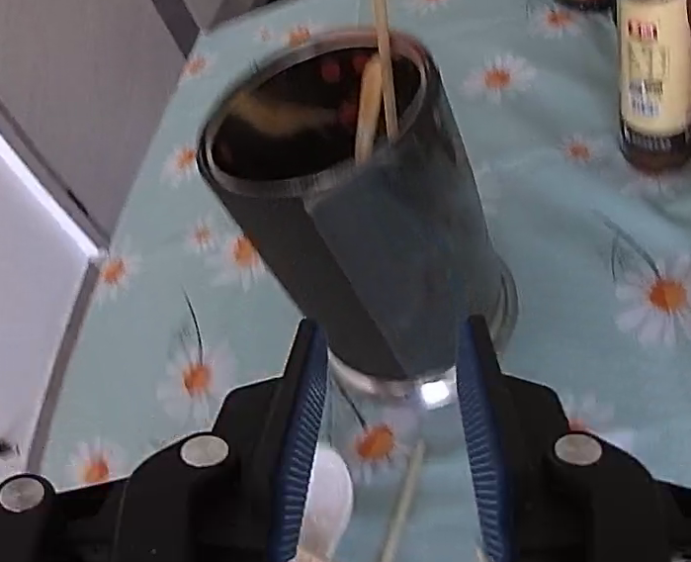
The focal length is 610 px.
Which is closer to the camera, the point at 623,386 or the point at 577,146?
the point at 623,386

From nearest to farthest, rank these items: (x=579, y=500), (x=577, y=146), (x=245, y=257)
1. (x=579, y=500)
2. (x=577, y=146)
3. (x=245, y=257)

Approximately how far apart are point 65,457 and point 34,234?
1522 mm

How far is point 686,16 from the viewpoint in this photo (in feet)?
0.881

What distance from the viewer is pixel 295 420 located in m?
0.096

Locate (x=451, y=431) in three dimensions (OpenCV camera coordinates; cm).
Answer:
(5.4, 8.1, 31.2)

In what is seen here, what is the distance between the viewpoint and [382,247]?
0.241 metres

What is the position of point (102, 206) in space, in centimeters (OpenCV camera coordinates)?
(-75.3, -21.0, 176.2)

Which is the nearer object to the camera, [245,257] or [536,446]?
[536,446]

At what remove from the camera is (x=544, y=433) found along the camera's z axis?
0.089m

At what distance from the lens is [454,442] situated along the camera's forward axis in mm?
308

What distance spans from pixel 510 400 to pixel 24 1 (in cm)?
153.2

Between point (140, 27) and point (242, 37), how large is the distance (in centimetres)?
74.8

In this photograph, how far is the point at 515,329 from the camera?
33.2 centimetres

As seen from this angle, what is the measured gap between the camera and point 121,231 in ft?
1.731

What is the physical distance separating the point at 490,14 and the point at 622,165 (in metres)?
0.247

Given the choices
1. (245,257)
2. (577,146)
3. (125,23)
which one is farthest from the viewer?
(125,23)

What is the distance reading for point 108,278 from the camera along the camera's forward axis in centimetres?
49.4

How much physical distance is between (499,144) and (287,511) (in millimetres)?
381

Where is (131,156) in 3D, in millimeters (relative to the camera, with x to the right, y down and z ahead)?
(-599, -330, 1596)

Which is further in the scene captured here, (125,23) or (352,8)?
(125,23)

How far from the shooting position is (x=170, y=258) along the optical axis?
478mm

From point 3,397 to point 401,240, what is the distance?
163.5cm
